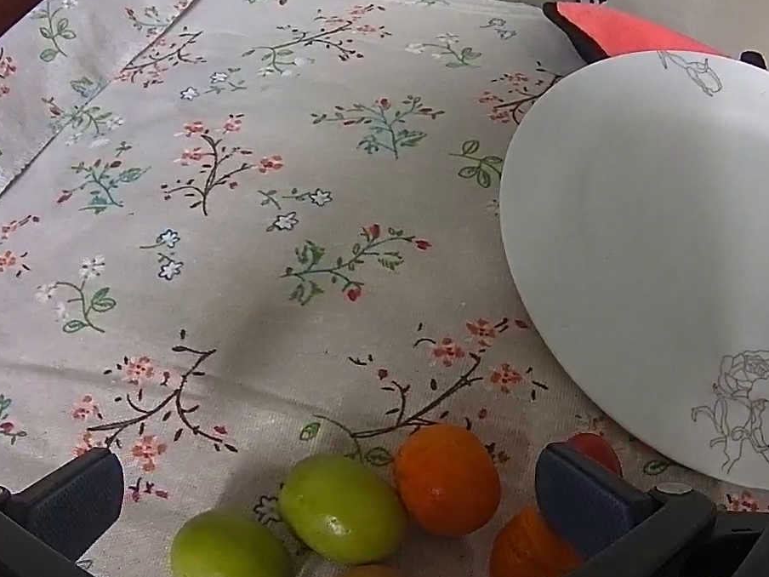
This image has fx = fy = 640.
If a curtain were drawn across the photo starting from the left edge, would the cloth at pixel <195, 228> be hidden before the centre is?

yes

Which direction, right or left, would a camera pan that heads toward the cloth at pixel <195, 228>?

left

